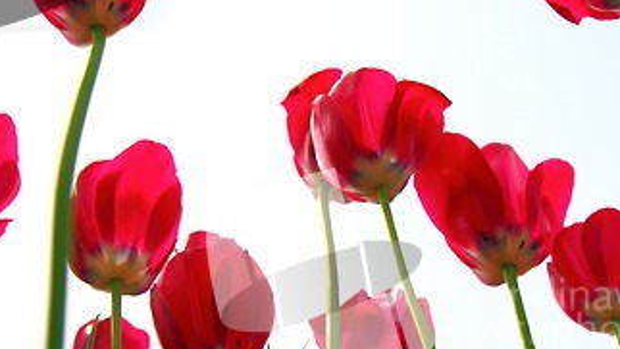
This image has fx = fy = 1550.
Input: Give me the range from the camera to the red tulip near 493,205. Answer in a sentence.
Output: The image puts the red tulip near 493,205 at a depth of 72.9 cm.
Input: Estimate the camera's range to the surface at 99,226. Answer in a sentence.
Output: The camera depth at the surface at 99,226 is 70.6 cm.
Input: How far does the surface at 594,284 lie from the point of view of this shot? Answer in a sentence.
Output: Along the camera's viewing axis, the surface at 594,284 is 81.1 cm out.
